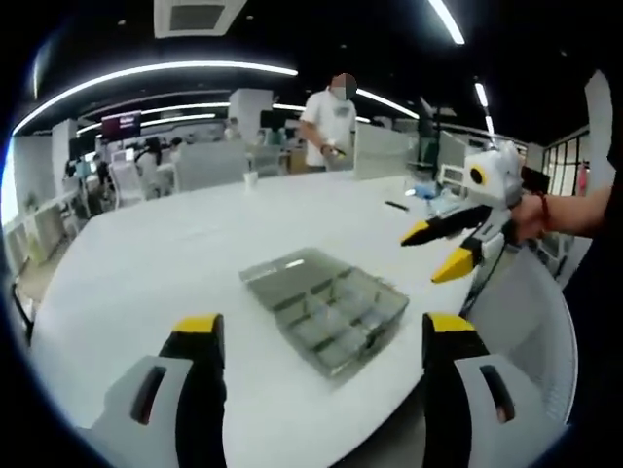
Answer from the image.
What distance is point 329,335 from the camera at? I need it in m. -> Around 0.265 m.
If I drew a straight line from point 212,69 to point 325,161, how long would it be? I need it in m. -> Around 4.031 m.
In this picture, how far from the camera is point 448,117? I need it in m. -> Approximately 4.258 m.
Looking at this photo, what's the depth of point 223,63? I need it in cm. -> It's 261.7 cm away.
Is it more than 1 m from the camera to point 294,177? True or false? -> True
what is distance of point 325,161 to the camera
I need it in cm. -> The camera is 163.5 cm from point 325,161.
